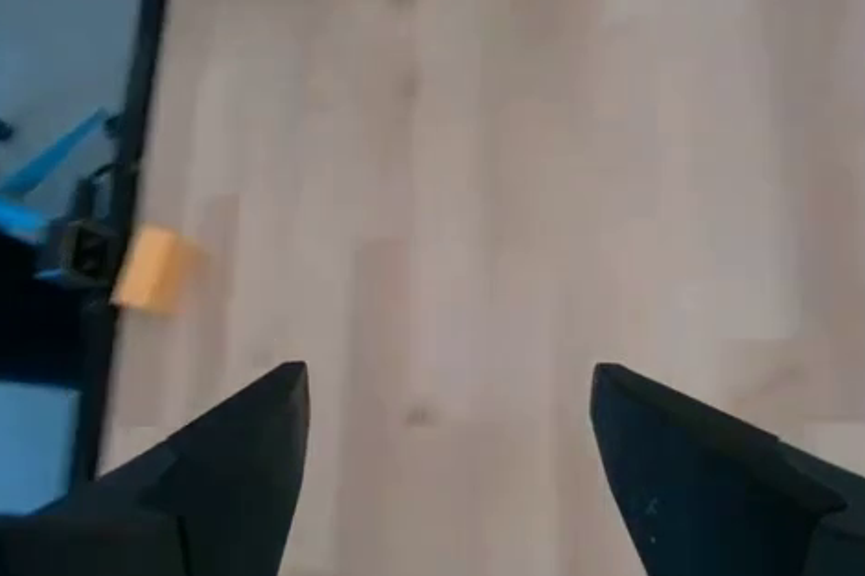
The true width of the orange block is 5 cm.
